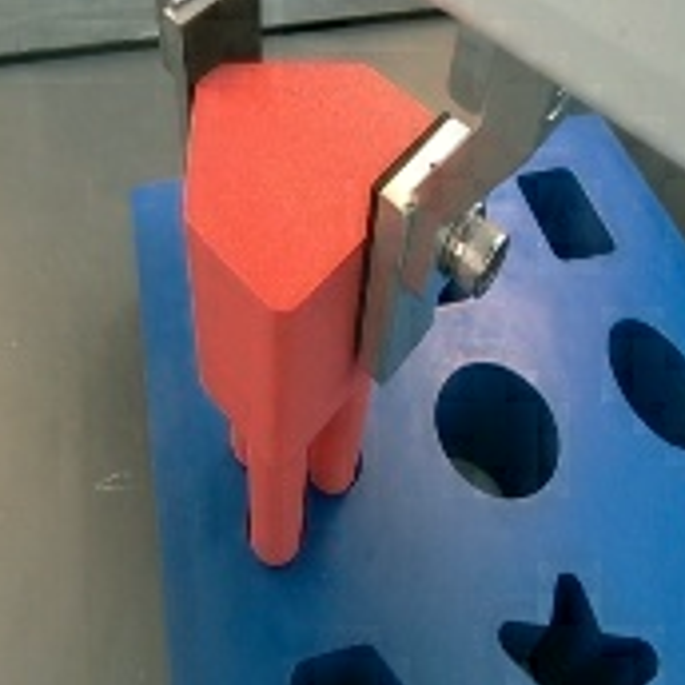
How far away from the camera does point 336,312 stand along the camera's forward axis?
4.92 inches

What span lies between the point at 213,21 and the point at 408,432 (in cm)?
12.3

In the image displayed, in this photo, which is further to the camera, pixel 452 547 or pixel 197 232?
pixel 452 547

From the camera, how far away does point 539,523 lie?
209mm

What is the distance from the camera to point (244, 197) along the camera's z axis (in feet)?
0.399

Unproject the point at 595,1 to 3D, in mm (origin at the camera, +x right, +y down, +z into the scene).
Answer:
(26, -26, 68)

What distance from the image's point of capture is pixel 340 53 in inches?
16.68

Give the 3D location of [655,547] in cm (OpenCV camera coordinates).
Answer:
(10.0, 5.0, 20.9)

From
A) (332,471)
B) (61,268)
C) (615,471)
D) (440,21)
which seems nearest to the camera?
(332,471)

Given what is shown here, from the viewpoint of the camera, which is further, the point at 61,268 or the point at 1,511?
the point at 61,268

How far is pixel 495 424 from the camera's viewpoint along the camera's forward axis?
256mm

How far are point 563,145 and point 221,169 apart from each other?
0.230 metres

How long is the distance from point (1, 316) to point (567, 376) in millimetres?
254

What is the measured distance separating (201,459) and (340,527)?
0.049 m

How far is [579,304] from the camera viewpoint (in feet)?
0.851

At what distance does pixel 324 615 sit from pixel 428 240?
101 mm

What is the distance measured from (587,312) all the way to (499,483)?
2.45 inches

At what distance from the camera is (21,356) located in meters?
0.277

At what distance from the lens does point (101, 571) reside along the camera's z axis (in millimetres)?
233

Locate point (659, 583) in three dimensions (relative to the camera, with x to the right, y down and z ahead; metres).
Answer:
(0.098, 0.057, 0.203)

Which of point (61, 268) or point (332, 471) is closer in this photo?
point (332, 471)

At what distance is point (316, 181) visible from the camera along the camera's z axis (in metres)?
0.125

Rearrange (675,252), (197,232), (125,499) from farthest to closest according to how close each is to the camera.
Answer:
(675,252) → (125,499) → (197,232)
